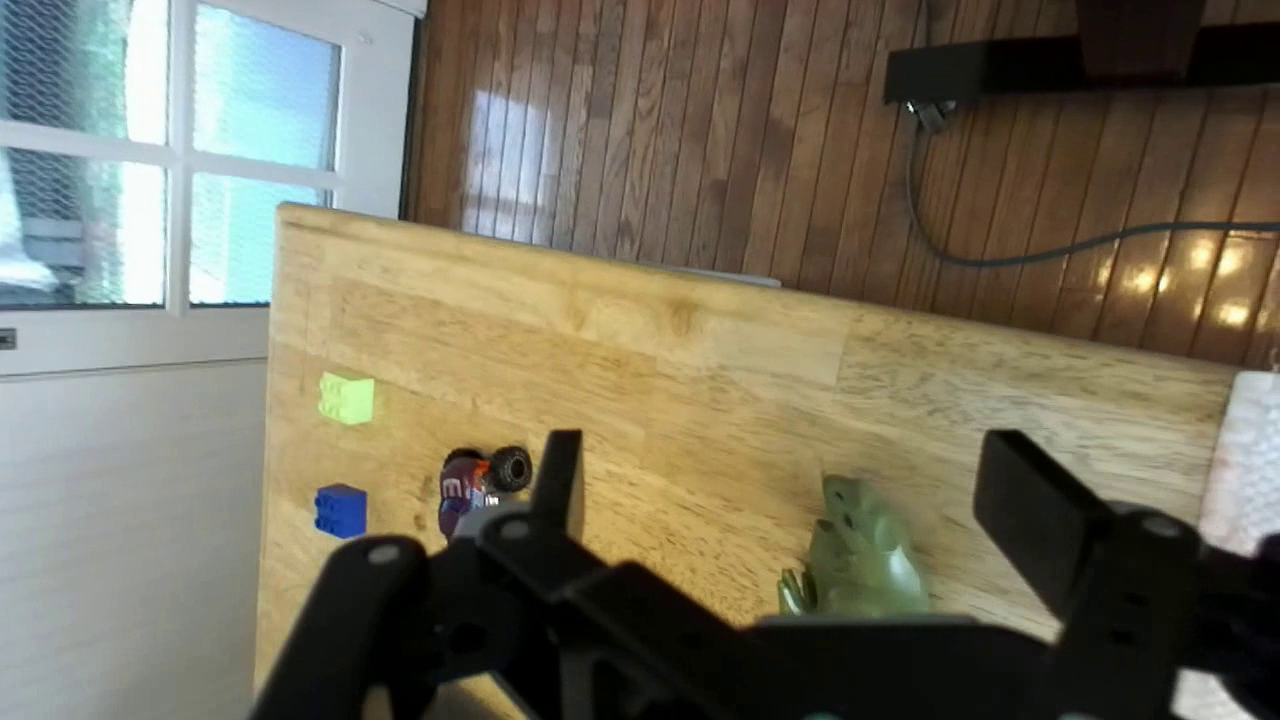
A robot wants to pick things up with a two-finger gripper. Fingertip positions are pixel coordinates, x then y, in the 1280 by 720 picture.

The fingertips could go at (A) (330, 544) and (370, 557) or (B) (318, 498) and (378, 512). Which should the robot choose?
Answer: B

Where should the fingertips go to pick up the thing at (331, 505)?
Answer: [[344, 458], [346, 553]]

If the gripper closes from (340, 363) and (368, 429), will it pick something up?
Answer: Yes

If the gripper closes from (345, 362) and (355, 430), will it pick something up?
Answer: Yes

